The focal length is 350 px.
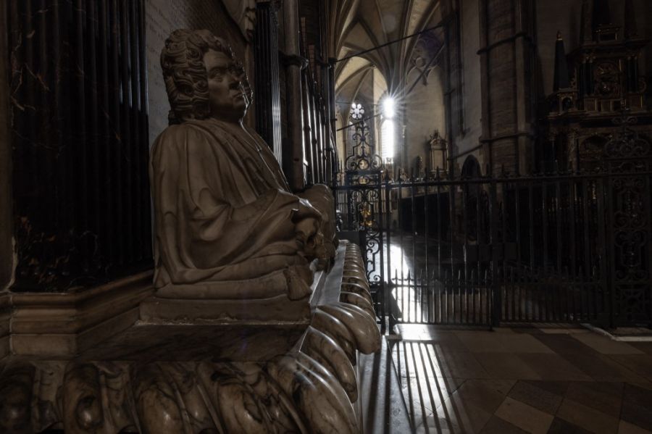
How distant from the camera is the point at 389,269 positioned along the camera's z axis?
14.8 ft

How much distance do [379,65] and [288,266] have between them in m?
23.1

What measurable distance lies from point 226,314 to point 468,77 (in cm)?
1347

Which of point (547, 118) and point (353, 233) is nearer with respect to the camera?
point (353, 233)

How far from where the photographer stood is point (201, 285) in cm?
123

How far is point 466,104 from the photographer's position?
41.8ft

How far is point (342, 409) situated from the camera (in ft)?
2.67

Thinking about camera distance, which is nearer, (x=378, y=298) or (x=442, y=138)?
(x=378, y=298)

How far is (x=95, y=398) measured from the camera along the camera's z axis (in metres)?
0.88

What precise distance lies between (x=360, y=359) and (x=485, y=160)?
9.32 m

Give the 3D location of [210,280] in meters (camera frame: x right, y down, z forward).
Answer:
(-0.41, 0.23, 1.24)

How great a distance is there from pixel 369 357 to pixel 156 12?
2.80 m

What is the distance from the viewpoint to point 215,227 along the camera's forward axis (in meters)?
1.23

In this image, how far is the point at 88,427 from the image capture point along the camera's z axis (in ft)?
2.81

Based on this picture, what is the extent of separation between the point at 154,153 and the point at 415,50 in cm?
2047

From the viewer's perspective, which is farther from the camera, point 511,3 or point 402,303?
point 511,3

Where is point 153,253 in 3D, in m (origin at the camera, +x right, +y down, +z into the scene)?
(-0.90, 0.19, 1.80)

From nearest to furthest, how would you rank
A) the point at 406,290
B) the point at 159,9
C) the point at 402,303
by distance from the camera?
the point at 159,9 → the point at 402,303 → the point at 406,290

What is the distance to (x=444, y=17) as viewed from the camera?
1424cm

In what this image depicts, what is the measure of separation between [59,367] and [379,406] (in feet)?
5.39

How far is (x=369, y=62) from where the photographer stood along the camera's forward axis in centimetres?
2525

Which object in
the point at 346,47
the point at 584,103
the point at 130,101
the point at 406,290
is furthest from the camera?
the point at 346,47

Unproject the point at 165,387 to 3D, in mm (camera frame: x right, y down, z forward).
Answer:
(-397, 421, 856)
